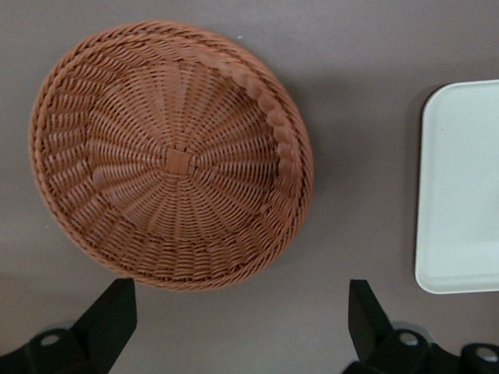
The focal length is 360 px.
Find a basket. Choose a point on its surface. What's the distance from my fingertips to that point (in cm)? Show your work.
Where the fingertips would meet: pixel (245, 284), depth ≈ 16.3 cm
Basket: pixel (170, 149), depth ≈ 40.3 cm
Ahead = object depth − fingertip depth = 40.3 − 16.3 = 24.0 cm
Right of the fingertips ≈ -10.0 cm
Down from the fingertips ≈ -7.3 cm
Distance = √(ahead² + right² + down²) = √(24.0² + (-10.0)² + (-7.3)²) = 27.0 cm
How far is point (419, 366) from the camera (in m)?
0.093
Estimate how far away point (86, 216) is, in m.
0.415
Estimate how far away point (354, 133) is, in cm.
40.5
